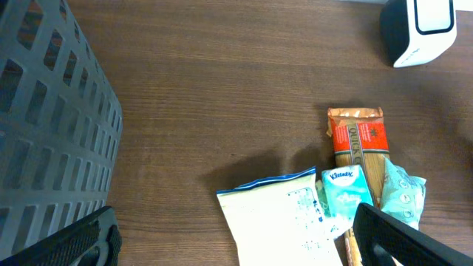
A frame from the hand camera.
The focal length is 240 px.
### How far do the fingertips need to slide left or right to match up with the white-and-blue crinkled snack bag at [403, 196]?
A) 21.7 cm to the right B) 21.7 cm to the left
A

### For this image, determine the depth of the white-and-blue crinkled snack bag at [403, 196].
A) 31.0 cm B) 150.3 cm C) 88.8 cm D) 52.5 cm
A

